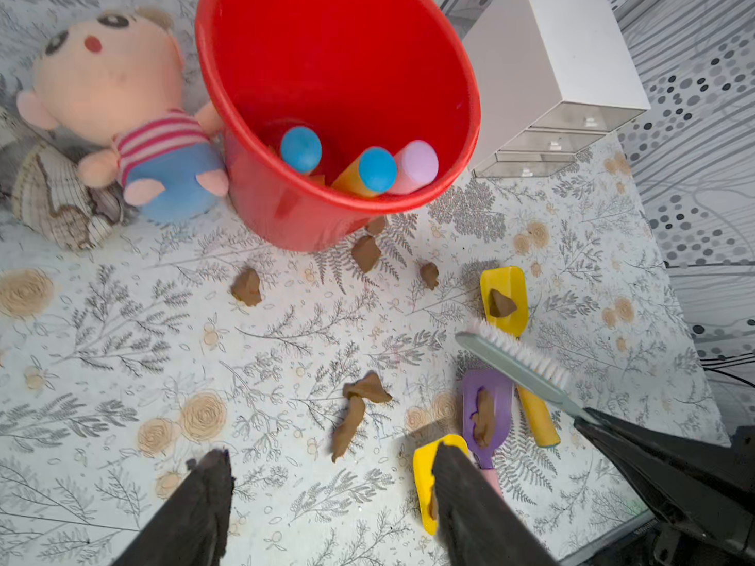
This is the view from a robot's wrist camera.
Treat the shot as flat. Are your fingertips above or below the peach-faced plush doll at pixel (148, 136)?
below
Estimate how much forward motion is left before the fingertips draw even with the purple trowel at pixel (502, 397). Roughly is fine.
237 mm
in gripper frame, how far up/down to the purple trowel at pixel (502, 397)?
down: 229 mm
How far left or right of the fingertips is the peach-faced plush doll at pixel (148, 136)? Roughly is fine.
left: 148 mm
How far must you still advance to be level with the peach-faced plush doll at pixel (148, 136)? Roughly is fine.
239 mm
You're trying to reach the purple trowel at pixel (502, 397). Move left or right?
right
